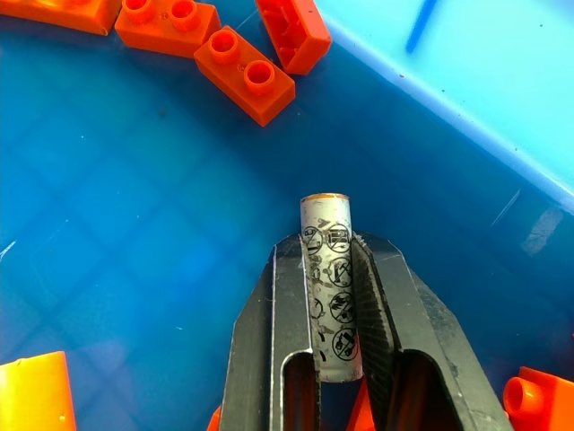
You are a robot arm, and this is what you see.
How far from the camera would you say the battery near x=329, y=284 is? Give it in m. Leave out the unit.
0.088
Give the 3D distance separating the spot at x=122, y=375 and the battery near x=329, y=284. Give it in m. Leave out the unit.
0.062
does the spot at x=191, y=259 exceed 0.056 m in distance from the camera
yes
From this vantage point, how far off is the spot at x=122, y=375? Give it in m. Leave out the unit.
0.096
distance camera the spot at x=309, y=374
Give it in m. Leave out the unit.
0.061
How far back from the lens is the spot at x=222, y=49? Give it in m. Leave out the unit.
0.109
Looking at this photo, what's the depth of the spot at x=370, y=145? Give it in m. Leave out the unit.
0.107
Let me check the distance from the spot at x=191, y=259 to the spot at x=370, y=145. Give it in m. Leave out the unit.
0.063
